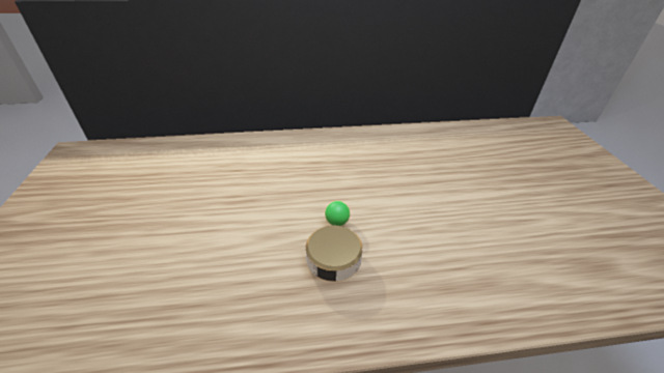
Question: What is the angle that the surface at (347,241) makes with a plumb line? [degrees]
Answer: About 90°.

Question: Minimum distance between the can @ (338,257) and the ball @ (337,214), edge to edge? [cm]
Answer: About 1.5 centimetres.

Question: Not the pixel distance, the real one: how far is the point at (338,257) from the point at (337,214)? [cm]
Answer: About 8.5 centimetres.

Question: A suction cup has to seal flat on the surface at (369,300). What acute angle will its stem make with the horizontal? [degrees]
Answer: About 90°.

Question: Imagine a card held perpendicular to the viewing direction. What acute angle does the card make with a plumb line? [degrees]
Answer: About 40°.

